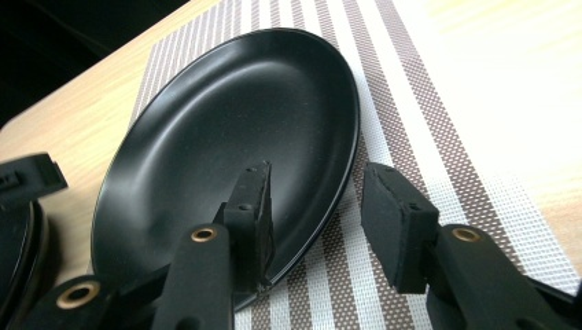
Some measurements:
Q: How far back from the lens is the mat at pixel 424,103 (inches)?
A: Close to 6.5 in.
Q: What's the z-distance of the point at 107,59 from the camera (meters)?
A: Roughly 0.477 m.
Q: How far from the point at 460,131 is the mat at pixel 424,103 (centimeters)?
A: ~2.6 cm
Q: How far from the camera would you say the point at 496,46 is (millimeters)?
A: Looks like 161 mm.
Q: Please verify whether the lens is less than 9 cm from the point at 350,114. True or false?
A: false
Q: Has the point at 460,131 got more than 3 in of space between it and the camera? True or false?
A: true
